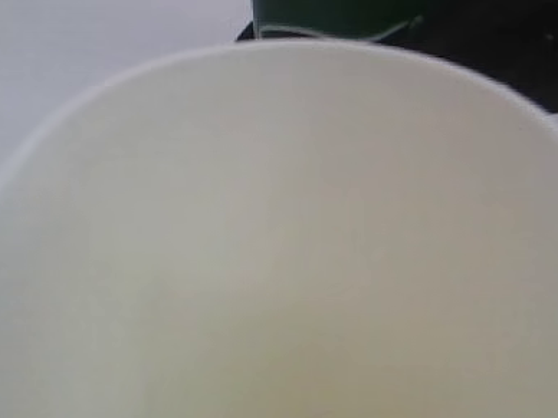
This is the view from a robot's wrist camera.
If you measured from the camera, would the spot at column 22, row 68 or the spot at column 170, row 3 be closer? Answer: The spot at column 22, row 68.
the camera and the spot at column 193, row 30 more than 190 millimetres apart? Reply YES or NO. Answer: YES.
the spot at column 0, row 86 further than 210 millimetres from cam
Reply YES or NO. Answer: YES.
